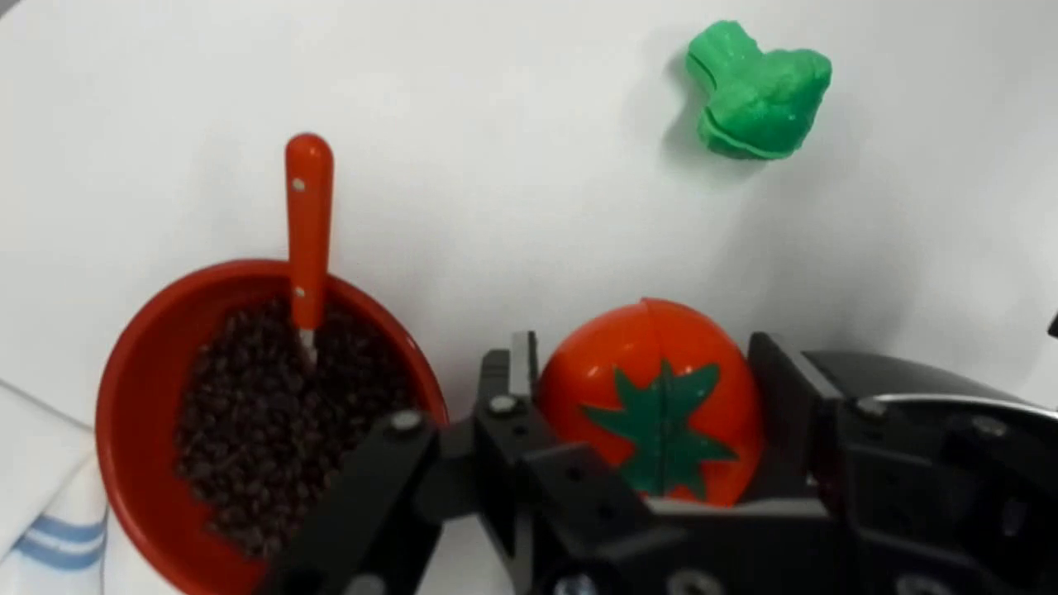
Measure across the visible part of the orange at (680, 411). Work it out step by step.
True size ~ 5.4 cm
Edges: (573, 334), (756, 465)
Size in pixels = sqrt((756 - 573)**2 + (465 - 334)**2) = 225 px
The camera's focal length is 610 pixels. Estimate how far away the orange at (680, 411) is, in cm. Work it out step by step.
Depth = focal length * true size / size in pixels = 610 * 5.4 / 225 = 14.6 cm
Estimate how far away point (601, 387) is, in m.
0.143
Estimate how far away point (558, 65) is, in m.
0.293
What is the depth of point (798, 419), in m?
0.140
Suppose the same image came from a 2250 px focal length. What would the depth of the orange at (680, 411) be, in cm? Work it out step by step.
Depth = focal length * true size / size in pixels = 2250 * 5.4 / 225 = 54.0 cm
